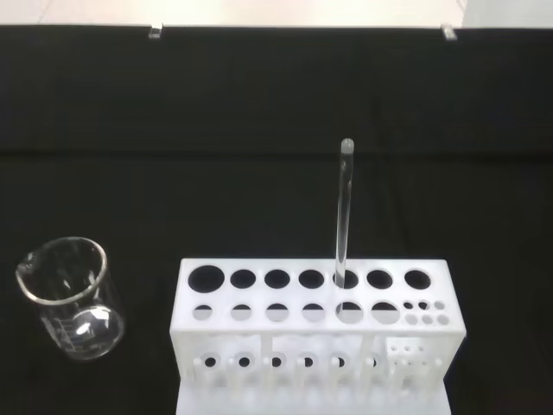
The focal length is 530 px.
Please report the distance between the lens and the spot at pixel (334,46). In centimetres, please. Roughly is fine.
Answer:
87cm
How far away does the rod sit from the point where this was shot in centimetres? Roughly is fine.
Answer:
36cm
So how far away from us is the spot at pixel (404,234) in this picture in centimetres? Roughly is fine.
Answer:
59cm
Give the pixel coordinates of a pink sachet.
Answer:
not visible
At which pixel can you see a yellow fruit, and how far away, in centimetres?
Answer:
no yellow fruit in this image
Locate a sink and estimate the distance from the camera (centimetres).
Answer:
no sink visible
